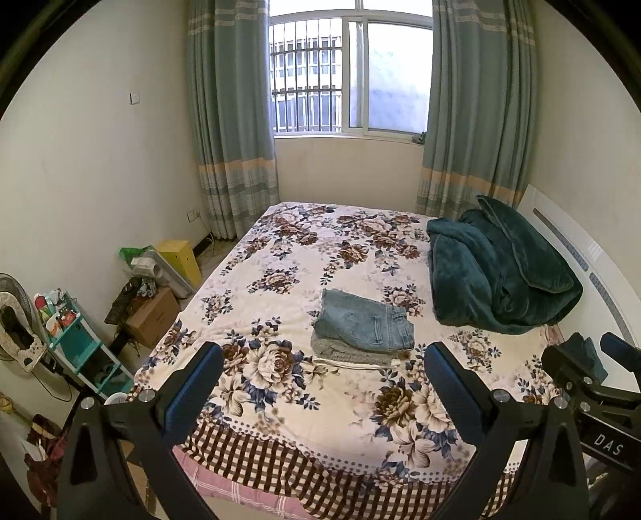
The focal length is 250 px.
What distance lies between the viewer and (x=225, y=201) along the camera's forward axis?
86.22 inches

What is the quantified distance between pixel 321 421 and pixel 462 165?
6.161ft

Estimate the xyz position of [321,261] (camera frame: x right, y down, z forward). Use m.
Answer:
(-0.009, -0.045, 1.306)

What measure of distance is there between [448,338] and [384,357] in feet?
1.13

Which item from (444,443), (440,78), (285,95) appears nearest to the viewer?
(444,443)

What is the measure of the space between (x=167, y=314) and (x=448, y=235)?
190.3 cm

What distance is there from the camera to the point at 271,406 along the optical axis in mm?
685

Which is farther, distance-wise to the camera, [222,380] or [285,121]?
[285,121]

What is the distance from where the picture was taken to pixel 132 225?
1438 millimetres

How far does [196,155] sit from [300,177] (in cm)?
109.8

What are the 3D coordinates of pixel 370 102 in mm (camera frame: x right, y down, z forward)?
(386, -1362, 1627)

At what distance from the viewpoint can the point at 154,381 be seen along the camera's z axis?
71.5 centimetres

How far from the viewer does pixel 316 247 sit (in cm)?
140.9

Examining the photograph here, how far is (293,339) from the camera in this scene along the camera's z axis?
0.90 meters

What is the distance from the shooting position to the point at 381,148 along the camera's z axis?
5.680ft

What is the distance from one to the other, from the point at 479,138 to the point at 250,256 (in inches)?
72.52

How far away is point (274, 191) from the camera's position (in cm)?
211.7

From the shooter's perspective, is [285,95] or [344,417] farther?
[285,95]

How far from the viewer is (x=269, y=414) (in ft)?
2.17

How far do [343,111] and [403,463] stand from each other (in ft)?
7.34

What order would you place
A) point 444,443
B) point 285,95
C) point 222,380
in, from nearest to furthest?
1. point 444,443
2. point 222,380
3. point 285,95

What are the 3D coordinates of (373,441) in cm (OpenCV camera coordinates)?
(15.3, 51.0, 59.3)

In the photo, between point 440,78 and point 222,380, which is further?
point 440,78
